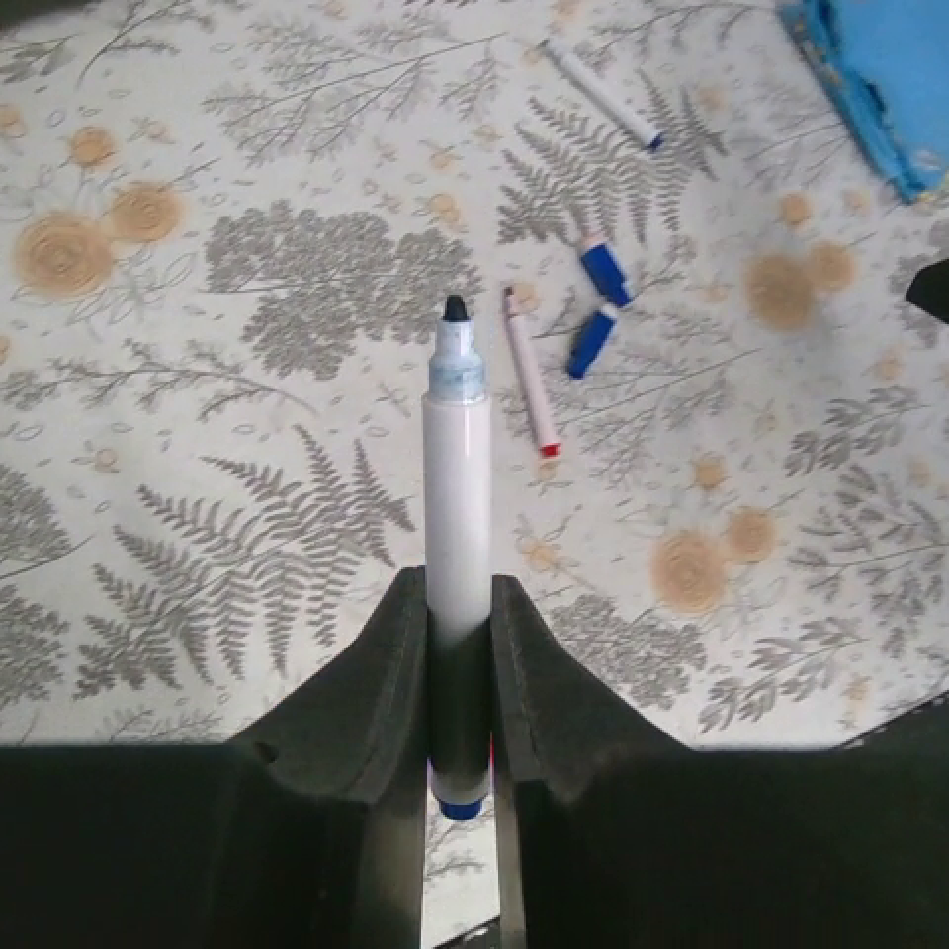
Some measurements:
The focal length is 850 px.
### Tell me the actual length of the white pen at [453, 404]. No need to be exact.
0.07 m

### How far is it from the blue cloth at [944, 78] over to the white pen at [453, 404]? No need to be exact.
0.56 m

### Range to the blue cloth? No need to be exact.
0.52 m

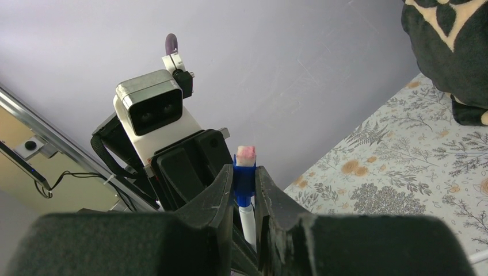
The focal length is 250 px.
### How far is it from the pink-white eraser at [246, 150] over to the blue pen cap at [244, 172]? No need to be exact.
0.01 m

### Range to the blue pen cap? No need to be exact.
0.13 m

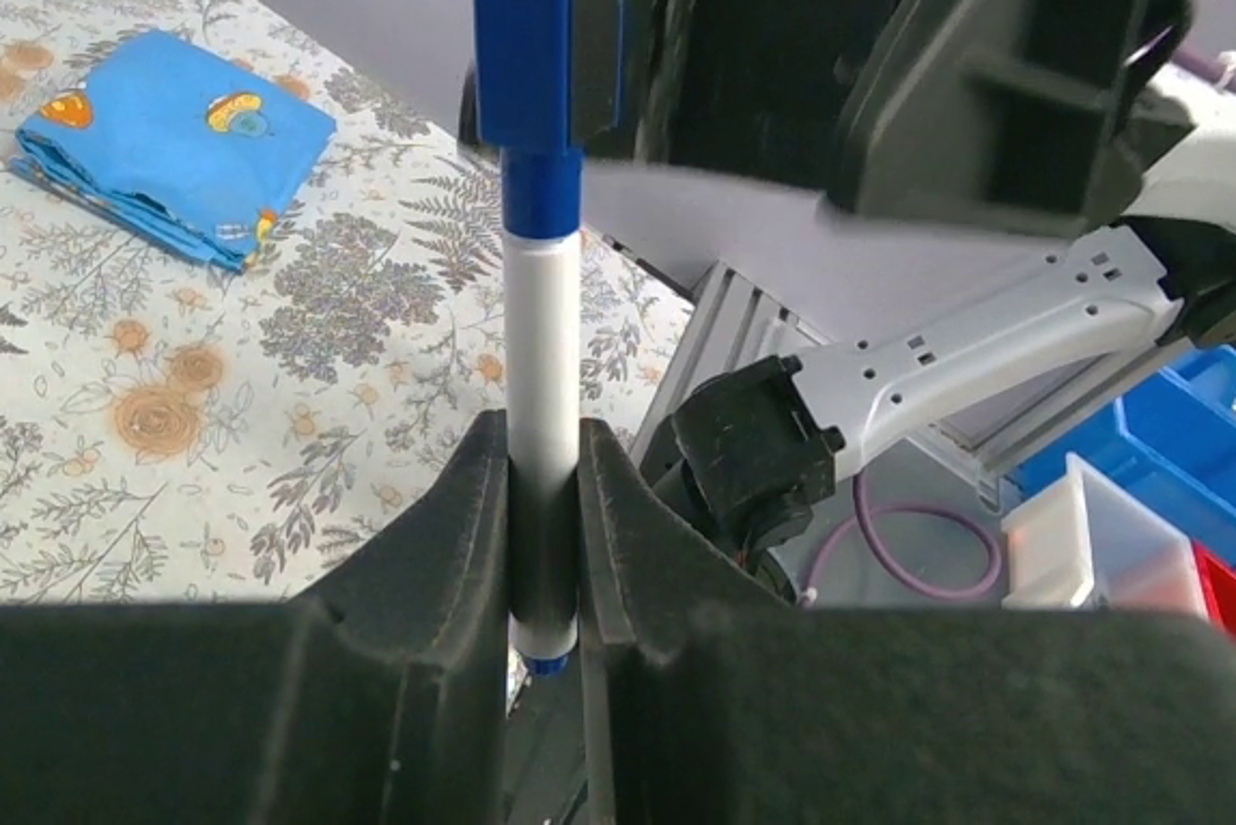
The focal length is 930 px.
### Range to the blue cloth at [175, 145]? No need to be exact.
0.58 m

